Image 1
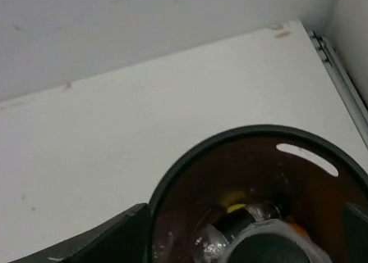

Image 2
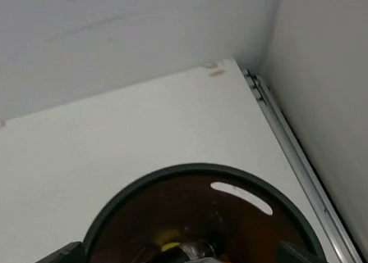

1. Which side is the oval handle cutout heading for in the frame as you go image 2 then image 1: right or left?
Right.
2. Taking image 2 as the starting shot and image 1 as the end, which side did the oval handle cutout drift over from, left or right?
Left.
